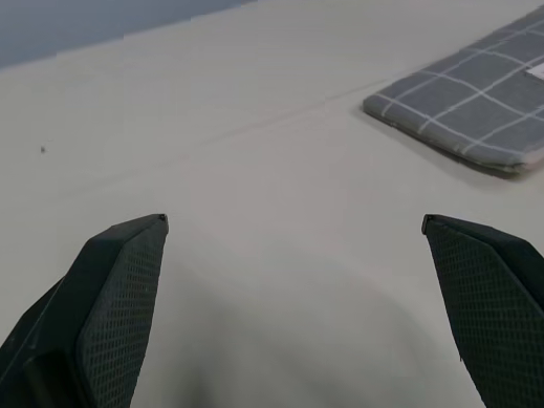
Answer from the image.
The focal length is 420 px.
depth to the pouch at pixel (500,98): 29.3 centimetres.
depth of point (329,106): 33.9 centimetres.
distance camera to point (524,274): 7.0 centimetres.
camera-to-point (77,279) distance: 6.7 centimetres.
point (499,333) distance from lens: 7.3 centimetres.
